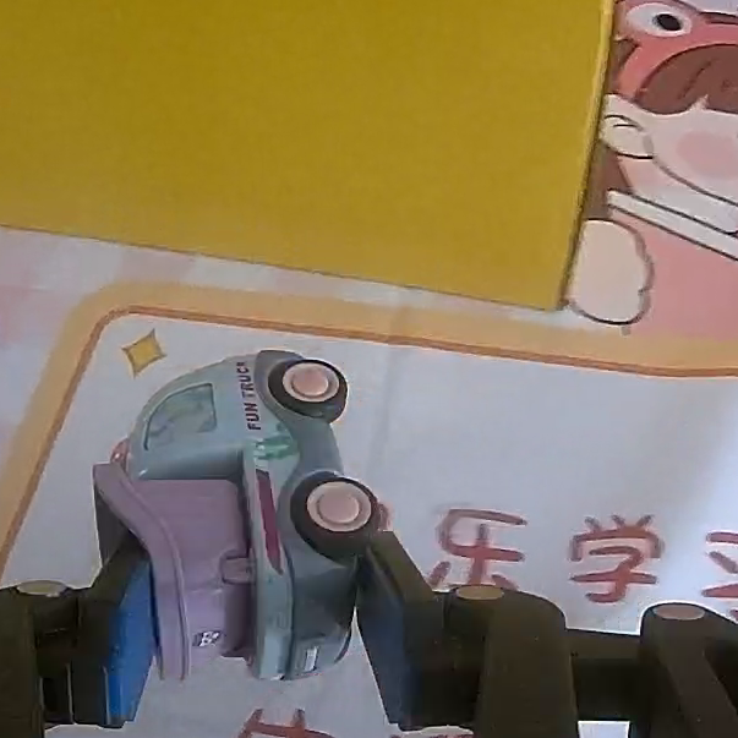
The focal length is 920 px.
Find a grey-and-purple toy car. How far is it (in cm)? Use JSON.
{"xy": [240, 506], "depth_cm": 13.7}
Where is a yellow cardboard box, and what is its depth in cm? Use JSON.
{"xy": [391, 119], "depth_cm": 23.7}
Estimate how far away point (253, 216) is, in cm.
28.4
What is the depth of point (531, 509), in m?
0.240
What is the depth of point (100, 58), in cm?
24.9
